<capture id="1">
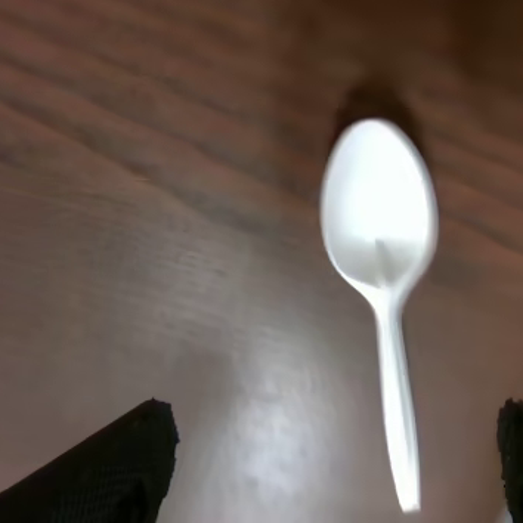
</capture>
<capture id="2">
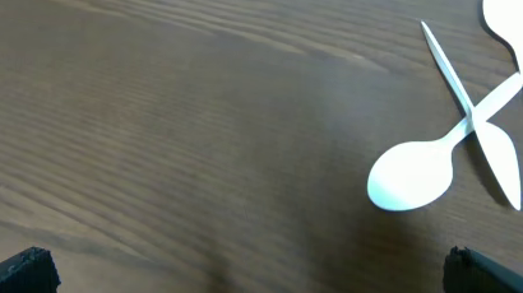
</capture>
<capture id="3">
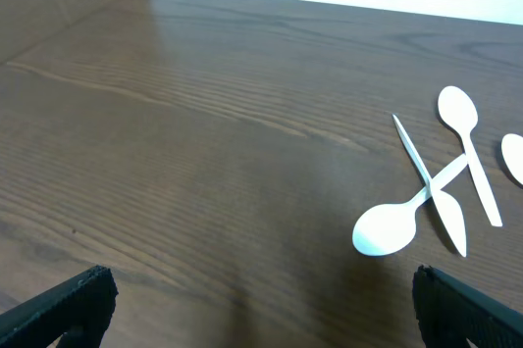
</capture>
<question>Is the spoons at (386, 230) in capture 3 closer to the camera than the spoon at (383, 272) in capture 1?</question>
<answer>No</answer>
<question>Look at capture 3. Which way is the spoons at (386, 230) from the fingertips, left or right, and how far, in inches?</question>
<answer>3.7 inches to the right</answer>
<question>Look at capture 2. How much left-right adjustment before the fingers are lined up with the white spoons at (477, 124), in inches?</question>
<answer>5.5 inches to the right</answer>
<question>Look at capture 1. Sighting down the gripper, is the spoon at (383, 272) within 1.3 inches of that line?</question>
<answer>Yes</answer>
